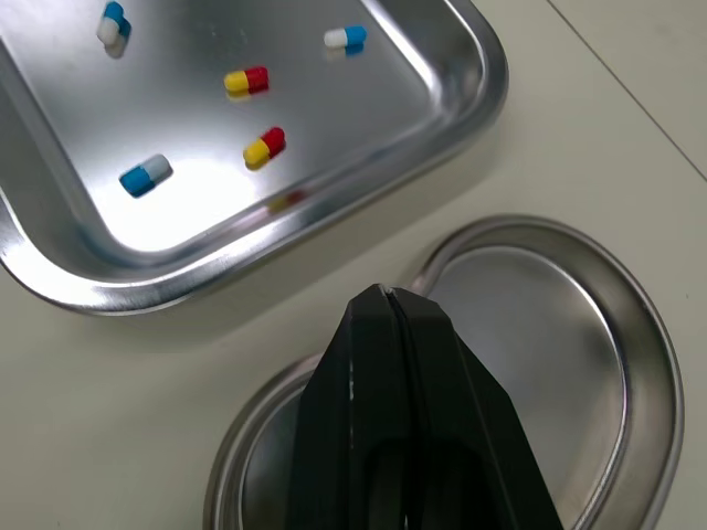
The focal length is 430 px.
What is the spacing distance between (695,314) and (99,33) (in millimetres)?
290

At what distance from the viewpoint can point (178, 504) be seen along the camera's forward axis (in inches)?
5.51

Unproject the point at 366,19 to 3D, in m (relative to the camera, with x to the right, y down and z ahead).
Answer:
(0.006, -0.123, 0.208)

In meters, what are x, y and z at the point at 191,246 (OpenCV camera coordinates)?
(-0.063, -0.009, 0.165)

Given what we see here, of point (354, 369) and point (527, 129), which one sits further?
point (527, 129)

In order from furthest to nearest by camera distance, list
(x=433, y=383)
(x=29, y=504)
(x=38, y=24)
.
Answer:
(x=38, y=24) → (x=29, y=504) → (x=433, y=383)

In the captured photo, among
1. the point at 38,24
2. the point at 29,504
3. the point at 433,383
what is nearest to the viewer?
the point at 433,383

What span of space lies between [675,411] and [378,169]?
0.138 metres

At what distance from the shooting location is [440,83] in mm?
198

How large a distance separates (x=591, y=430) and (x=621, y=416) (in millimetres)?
14

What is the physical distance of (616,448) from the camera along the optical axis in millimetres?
164

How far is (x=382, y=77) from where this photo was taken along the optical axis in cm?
20.0

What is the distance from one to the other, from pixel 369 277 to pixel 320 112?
0.079m

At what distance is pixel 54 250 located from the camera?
144 millimetres

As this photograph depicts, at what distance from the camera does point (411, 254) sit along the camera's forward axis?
17.6 cm

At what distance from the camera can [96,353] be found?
0.150 metres

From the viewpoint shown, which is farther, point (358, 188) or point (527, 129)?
point (527, 129)

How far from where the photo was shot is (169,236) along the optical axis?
0.542 ft

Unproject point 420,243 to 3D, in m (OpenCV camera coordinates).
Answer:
(0.027, -0.011, 0.178)

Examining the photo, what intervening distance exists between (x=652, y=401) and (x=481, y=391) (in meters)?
0.134

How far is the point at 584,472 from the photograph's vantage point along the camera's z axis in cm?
16.3

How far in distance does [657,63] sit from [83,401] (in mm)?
315

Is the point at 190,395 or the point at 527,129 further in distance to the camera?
the point at 527,129
